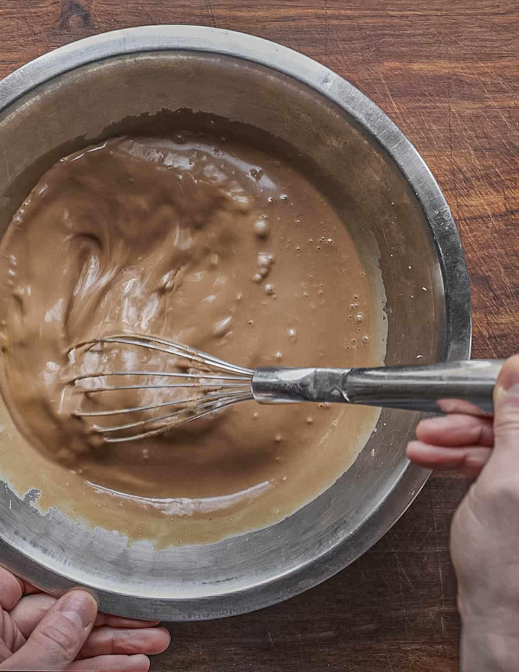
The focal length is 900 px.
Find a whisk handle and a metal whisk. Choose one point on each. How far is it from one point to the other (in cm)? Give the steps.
Whisk handle: at (386, 386), depth ≈ 44.6 cm
Metal whisk: at (276, 387), depth ≈ 47.7 cm
Gap in the image plane ≈ 5.4 cm
Depth gap = 47.7 - 44.6 = 3.1 cm
Distance = √(gap in the image plane² + depth gap²) = √(5.4² + 3.1²) = 6.2 cm
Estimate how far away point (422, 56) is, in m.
0.577
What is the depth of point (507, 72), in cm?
57.8
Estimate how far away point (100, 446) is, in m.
0.576
